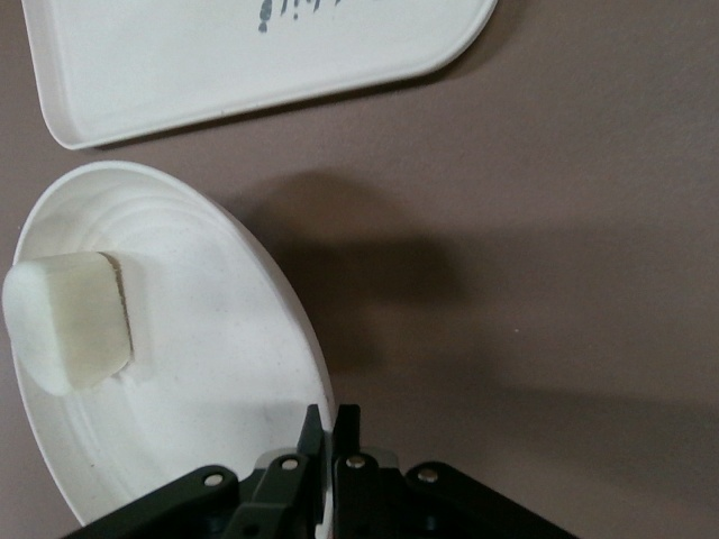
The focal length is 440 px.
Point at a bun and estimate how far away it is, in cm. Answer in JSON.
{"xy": [70, 320], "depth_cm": 19.6}
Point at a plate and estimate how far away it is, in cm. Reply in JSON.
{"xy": [202, 370], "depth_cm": 20.4}
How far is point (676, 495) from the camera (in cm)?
15.2
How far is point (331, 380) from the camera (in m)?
0.216
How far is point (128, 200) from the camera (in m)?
0.186
